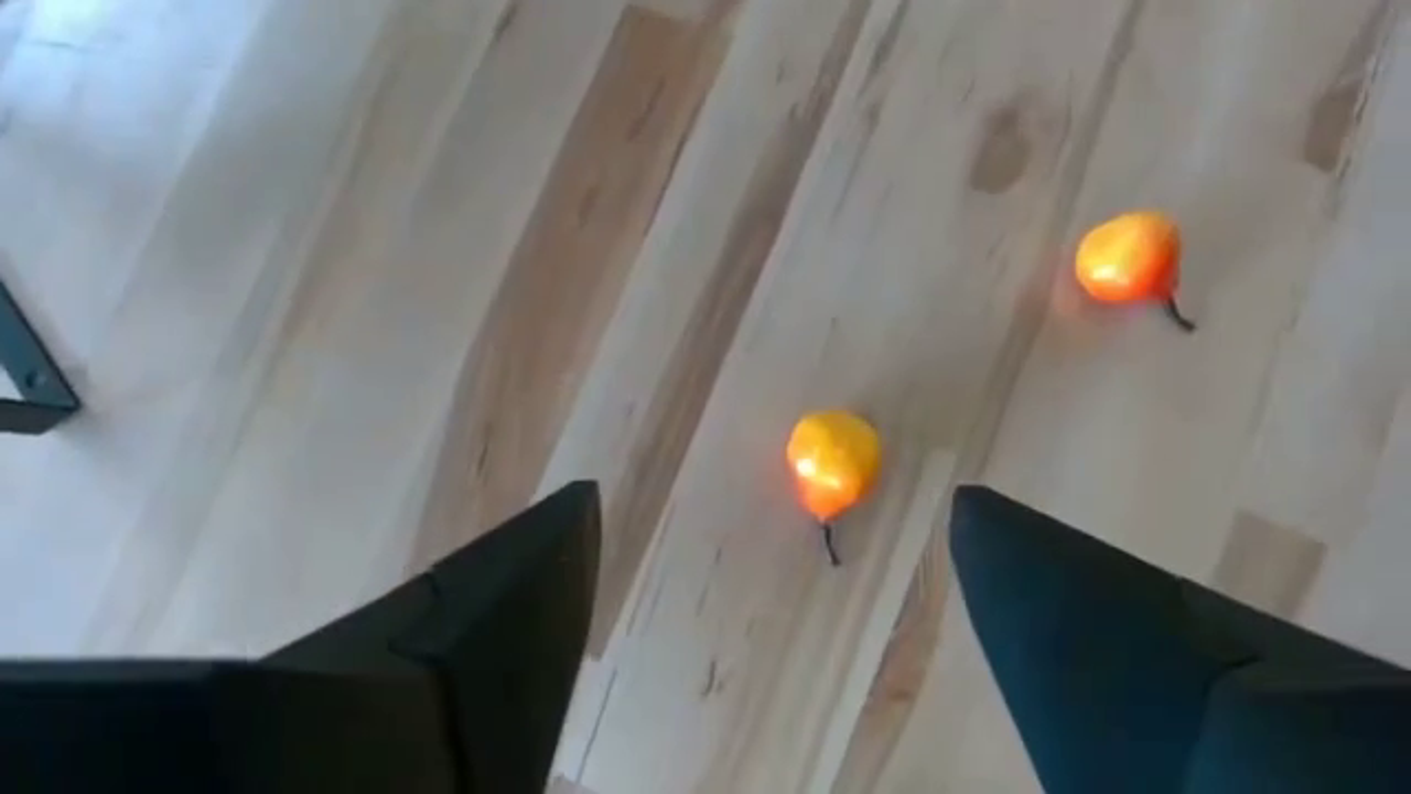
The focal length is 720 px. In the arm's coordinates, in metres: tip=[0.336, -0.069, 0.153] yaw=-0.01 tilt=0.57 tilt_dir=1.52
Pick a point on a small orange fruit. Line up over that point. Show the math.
Small orange fruit: at (832, 459)
Going straight down, the gripper lands at: (731, 546)
Error right in the image: about 0.031 m
Error up in the image: about 0.025 m
Image right, in the arm's axes = (cos(yaw), sin(yaw)) = (cos(-0.01), sin(-0.01)) = (1.000, -0.010)
Image up, in the arm's axes = (-sin(yaw), cos(yaw)) = (0.010, 1.000)
Move = error right * image right + error up * image up = 0.031 * (1.000, -0.010) + 0.025 * (0.010, 1.000) = (0.031, 0.025) m
Target = tip + move = (0.336, -0.069) + (0.031, 0.025) = (0.367, -0.044) m
Length of the move = sqrt(0.031^2 + 0.025^2) = 0.040 m
Lined up already (within 0.02 m)? 0.040 >= 0.02, so no
